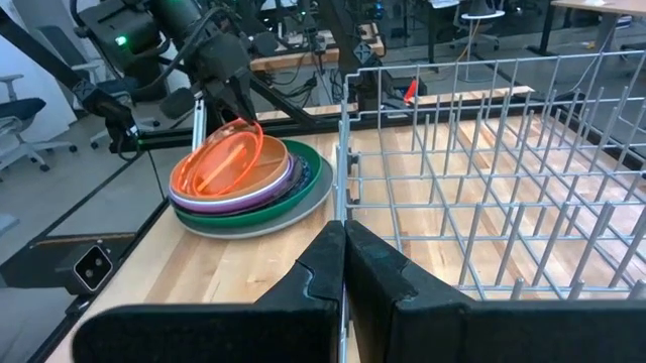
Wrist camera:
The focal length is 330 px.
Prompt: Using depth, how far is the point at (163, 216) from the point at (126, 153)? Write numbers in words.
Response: sixteen inches

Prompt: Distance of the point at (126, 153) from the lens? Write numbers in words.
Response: thirty-three inches

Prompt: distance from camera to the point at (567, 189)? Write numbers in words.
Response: eighteen inches

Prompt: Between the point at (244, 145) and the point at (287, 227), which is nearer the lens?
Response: the point at (287, 227)

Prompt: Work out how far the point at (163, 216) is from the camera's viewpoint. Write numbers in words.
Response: twenty-one inches

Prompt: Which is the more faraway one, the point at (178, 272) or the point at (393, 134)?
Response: the point at (393, 134)

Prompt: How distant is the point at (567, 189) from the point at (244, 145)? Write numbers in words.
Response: nineteen inches

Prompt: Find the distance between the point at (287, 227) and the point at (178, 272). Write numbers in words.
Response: six inches

